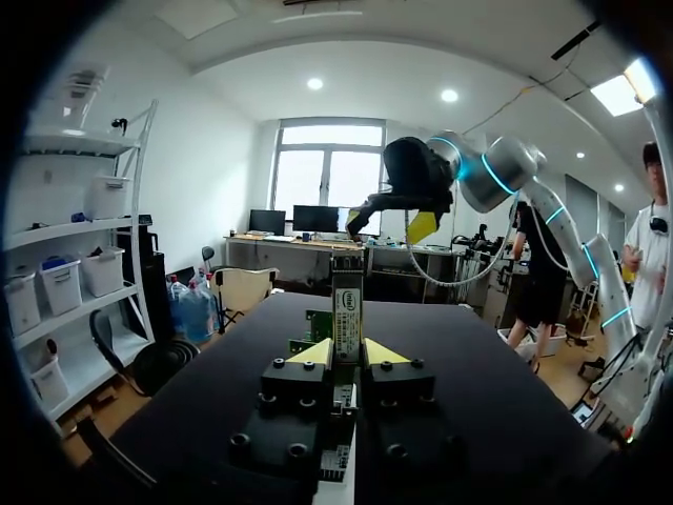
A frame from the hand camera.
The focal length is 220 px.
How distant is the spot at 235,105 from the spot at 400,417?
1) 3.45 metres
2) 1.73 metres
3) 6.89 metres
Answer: 1
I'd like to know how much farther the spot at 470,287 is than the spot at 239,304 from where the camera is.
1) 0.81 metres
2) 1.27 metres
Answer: 1
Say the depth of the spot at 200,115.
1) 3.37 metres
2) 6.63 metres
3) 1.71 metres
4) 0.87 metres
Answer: 3
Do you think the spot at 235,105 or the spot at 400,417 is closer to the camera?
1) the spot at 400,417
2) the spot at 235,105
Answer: 1
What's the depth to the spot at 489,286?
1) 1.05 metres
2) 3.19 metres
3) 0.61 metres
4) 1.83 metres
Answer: 4
